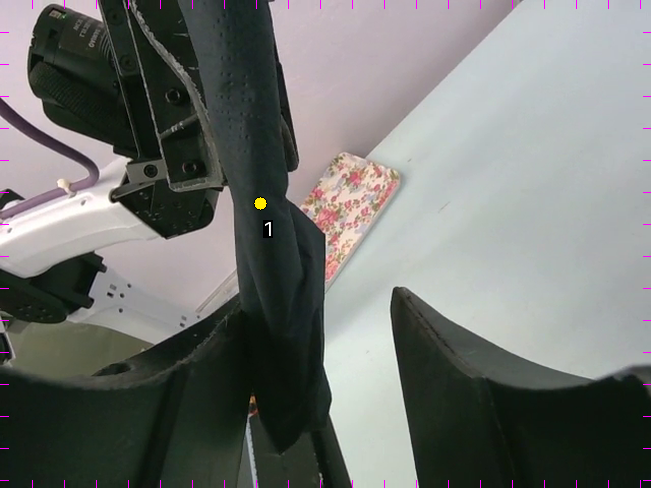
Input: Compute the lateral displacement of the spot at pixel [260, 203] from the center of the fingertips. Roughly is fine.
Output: Left by 16 mm
